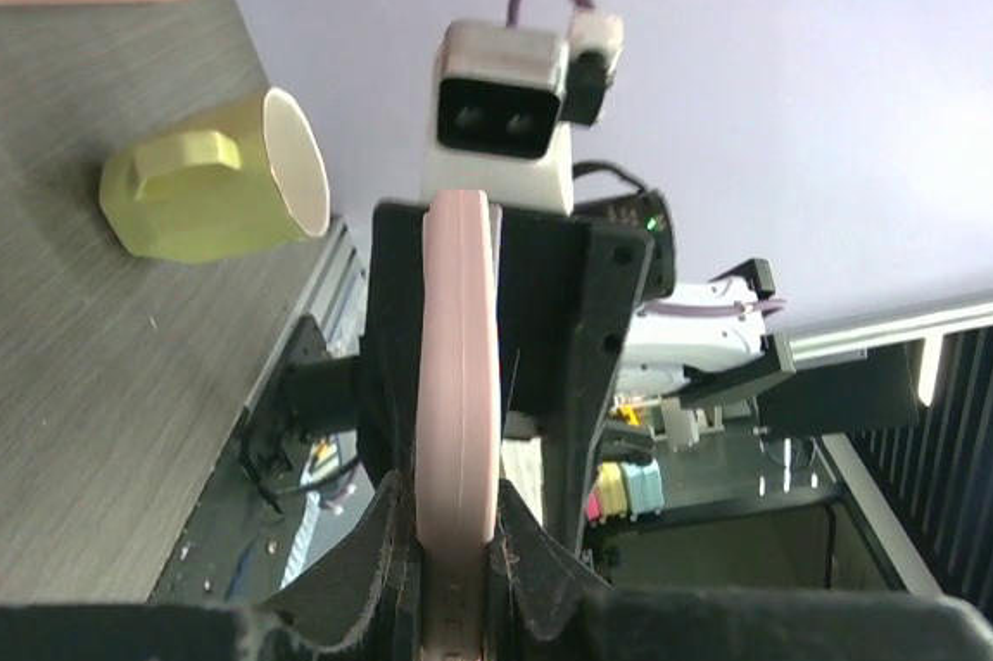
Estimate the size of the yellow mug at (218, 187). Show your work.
Real size ≈ 12.6 cm
Edges: (111, 225), (320, 153)
Apparent size = √((320 - 111)² + (225 - 153)²) = 221 px
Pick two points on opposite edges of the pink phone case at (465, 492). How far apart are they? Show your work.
Real size ≈ 1.1 cm
Edges: (414, 490), (495, 494)
Apparent size = √((495 - 414)² + (494 - 490)²) = 81 px
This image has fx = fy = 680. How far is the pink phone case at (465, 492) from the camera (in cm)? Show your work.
Distance = focal length × real size / apparent size = 680 × 1.1 / 81 = 9.2 cm
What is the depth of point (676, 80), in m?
0.671
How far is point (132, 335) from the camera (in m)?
0.387
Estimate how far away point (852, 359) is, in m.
0.992
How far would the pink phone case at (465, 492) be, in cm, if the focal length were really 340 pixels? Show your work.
Distance = focal length × real size / apparent size = 340 × 1.1 / 81 = 4.6 cm
